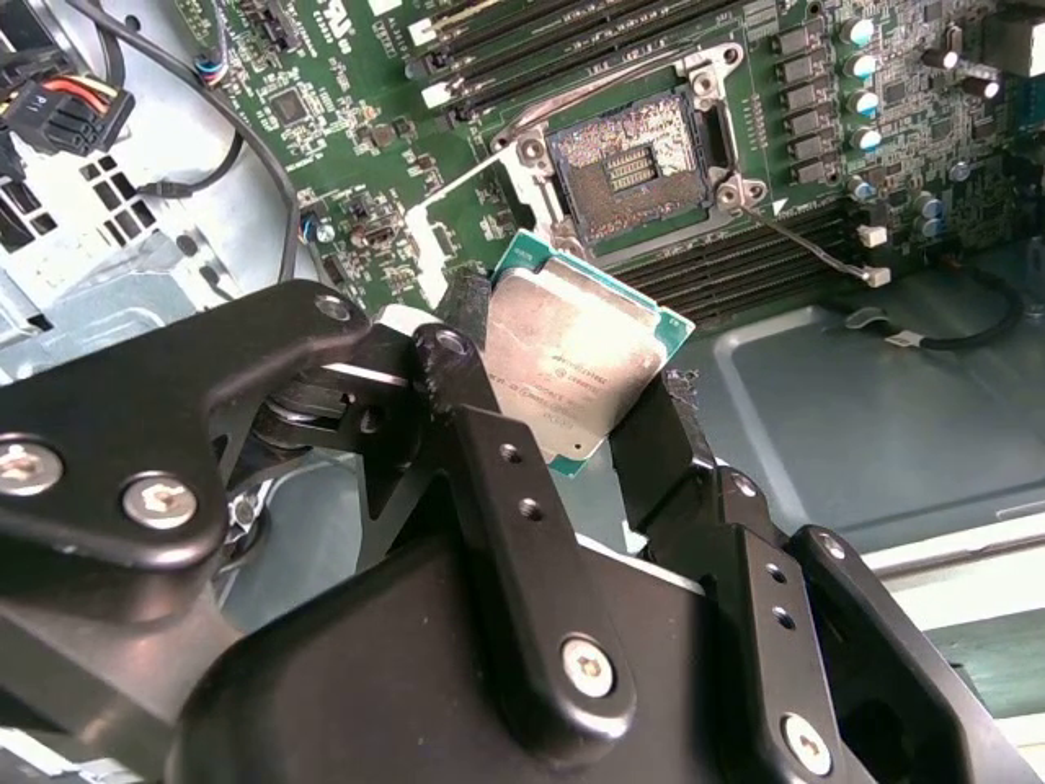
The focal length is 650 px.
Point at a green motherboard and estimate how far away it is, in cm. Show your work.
Position in the image: (858, 121)
Endpoints: (284, 164), (1009, 164)
Apparent size = 1009 − 284 = 725 px
Real size ≈ 30.3 cm
Depth = focal length × real size ÷ apparent size = 650 × 30.3 ÷ 725 = 27.2 cm
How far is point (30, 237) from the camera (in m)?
0.224
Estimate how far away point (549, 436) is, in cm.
15.5
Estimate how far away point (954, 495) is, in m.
0.205
